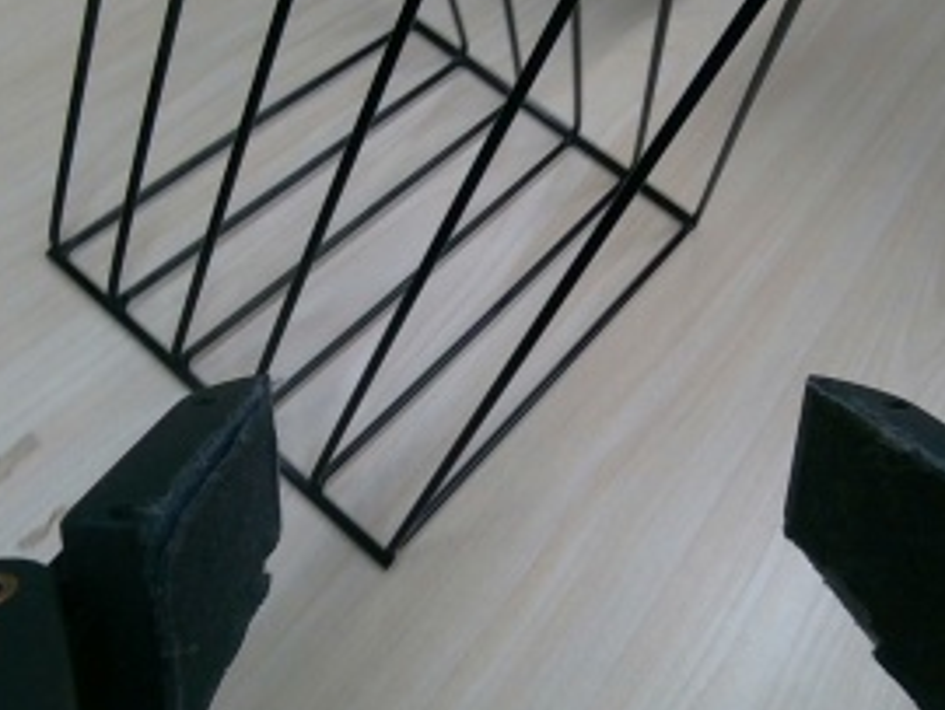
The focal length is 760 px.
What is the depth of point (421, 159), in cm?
31.5
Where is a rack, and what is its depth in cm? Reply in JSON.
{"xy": [411, 225], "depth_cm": 29.9}
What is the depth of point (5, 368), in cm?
24.6
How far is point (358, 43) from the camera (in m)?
0.340
